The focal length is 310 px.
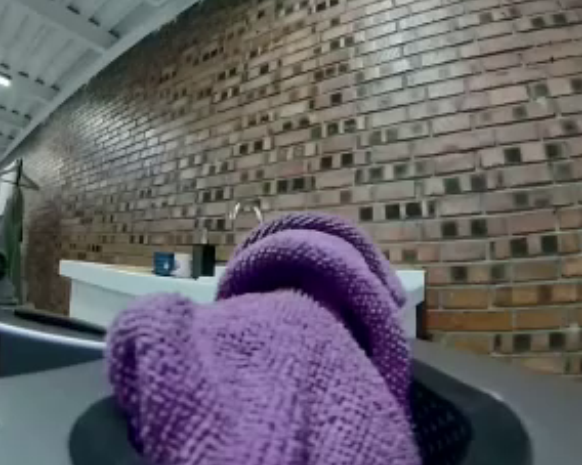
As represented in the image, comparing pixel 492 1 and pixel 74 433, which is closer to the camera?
pixel 74 433

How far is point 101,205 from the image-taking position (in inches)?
71.76

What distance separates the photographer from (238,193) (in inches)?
46.76

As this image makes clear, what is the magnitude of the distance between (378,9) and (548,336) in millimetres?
1183

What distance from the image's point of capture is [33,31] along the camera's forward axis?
2.21 meters

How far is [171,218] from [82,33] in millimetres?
2327

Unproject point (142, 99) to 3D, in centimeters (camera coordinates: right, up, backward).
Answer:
(-96.0, 82.5, -174.7)

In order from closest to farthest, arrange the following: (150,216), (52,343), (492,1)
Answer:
(52,343) < (492,1) < (150,216)

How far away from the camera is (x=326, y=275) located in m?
0.08

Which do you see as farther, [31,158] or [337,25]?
[31,158]

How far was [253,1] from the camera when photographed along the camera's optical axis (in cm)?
131.9

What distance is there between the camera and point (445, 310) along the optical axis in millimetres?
770

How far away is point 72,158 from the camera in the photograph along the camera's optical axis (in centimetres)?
228.8

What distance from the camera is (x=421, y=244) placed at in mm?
819

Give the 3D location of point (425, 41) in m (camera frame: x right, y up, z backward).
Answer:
(0.446, 0.613, -0.844)

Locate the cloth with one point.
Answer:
[273,402]

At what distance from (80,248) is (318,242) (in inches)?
92.21

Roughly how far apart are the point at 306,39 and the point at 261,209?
2.364ft
